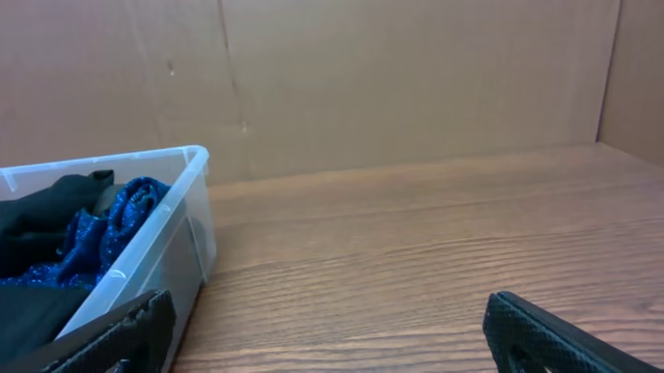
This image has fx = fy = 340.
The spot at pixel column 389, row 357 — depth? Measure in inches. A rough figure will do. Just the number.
11
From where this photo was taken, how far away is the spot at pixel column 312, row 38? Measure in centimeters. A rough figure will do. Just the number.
56
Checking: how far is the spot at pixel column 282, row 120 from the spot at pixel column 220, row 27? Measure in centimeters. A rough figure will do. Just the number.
18
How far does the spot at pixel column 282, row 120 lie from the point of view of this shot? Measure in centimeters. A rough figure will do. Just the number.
61
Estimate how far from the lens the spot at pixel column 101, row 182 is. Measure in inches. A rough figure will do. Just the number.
14
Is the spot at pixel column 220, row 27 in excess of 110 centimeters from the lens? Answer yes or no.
no
